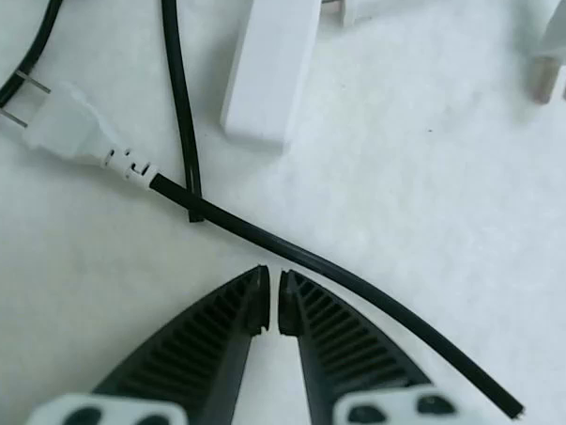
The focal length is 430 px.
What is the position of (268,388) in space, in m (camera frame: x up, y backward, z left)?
(-0.058, -0.143, 0.005)

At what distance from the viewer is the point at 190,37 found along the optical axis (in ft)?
0.497

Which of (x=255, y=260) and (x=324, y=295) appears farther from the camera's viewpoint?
(x=255, y=260)

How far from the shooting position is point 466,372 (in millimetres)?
142

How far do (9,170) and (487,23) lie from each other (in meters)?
0.177

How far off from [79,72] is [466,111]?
13.8 centimetres

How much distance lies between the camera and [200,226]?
0.147 m

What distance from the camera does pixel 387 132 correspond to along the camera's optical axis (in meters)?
0.153

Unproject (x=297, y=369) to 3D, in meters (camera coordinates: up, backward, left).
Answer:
(-0.053, -0.144, -0.005)

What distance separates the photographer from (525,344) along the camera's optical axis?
149 mm

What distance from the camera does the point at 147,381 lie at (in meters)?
0.084

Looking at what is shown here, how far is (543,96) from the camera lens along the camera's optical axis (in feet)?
0.509

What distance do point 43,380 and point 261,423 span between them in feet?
0.238

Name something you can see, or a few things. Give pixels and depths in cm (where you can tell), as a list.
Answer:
- white outlet block (269, 65)
- white two-prong plug (72, 130): 13.9 cm

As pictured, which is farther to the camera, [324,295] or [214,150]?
[214,150]

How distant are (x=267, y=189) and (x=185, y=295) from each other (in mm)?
46

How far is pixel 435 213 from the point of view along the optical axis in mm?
152

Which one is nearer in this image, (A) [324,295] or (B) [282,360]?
(A) [324,295]
